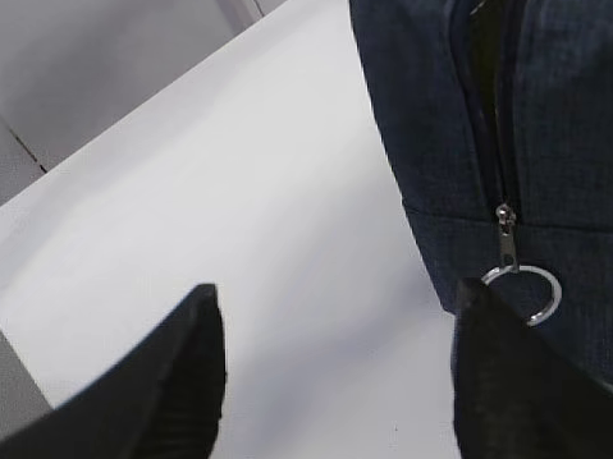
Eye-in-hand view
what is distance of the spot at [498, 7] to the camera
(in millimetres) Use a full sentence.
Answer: From where the picture was taken, the spot at [498, 7] is about 172 millimeters away.
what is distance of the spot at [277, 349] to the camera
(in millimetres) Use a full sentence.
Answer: From where the picture was taken, the spot at [277, 349] is about 350 millimeters away.
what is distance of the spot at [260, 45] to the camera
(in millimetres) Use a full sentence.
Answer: From where the picture was taken, the spot at [260, 45] is about 743 millimeters away.
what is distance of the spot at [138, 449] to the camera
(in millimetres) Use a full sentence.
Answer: From where the picture was taken, the spot at [138, 449] is about 78 millimeters away.
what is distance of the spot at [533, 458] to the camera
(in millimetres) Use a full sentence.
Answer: From where the picture was taken, the spot at [533, 458] is about 79 millimeters away.
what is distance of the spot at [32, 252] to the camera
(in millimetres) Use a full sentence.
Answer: From where the picture was taken, the spot at [32, 252] is about 586 millimeters away.
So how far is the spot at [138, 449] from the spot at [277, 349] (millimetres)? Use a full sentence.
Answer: Measured point to point, the spot at [138, 449] and the spot at [277, 349] are 275 millimeters apart.
